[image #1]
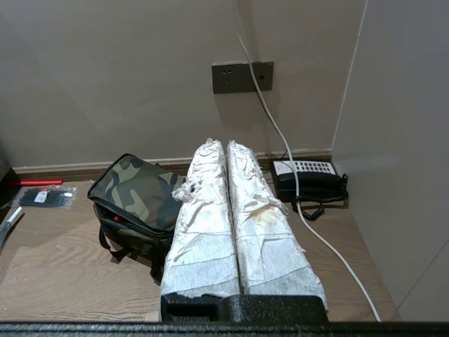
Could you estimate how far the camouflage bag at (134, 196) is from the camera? 80.4 centimeters
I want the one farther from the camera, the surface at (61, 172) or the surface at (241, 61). the surface at (61, 172)
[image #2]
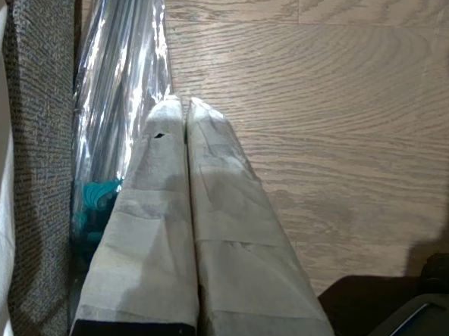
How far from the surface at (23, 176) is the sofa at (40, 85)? 7.3 centimeters
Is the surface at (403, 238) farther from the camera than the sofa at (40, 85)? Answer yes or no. yes
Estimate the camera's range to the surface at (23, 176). 29.0 centimeters
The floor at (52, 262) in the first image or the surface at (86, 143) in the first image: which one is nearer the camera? the floor at (52, 262) in the first image
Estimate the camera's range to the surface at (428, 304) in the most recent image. 43.7 centimeters
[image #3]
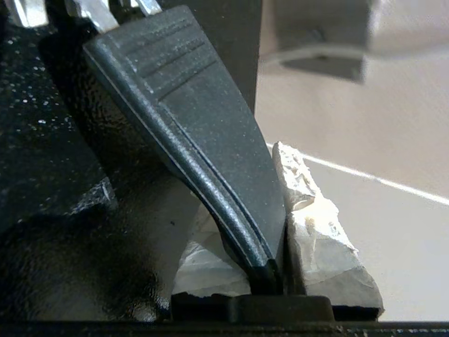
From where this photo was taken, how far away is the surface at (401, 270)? 43.5 centimeters
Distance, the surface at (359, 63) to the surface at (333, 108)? 8.9 centimeters
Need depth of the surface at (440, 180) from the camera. 42.9 centimeters
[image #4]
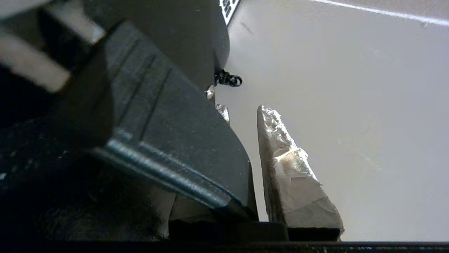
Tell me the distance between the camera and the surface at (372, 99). 27.2 centimeters
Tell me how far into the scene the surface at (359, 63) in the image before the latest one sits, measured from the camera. 29.9 centimeters
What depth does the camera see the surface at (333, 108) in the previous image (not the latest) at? 38.2 centimeters
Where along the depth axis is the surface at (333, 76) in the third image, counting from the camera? 32.9 centimeters
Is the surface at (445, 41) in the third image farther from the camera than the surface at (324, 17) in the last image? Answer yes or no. no
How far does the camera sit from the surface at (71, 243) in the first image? 89.8 centimeters
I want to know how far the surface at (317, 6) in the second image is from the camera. 61.5 centimeters
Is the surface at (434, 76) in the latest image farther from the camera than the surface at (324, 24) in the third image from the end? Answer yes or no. no
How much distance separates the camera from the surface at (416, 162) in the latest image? 25.2 centimeters
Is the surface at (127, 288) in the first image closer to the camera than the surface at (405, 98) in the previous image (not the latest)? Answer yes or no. no
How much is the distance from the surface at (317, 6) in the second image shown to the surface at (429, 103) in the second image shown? 18.0 centimeters
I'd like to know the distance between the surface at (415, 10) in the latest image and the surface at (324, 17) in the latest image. 10.2 centimeters
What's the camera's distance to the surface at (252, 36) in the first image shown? 81.8 centimeters
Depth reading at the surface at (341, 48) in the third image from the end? 62.2 centimeters
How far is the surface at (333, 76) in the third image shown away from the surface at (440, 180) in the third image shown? 25.1 centimeters
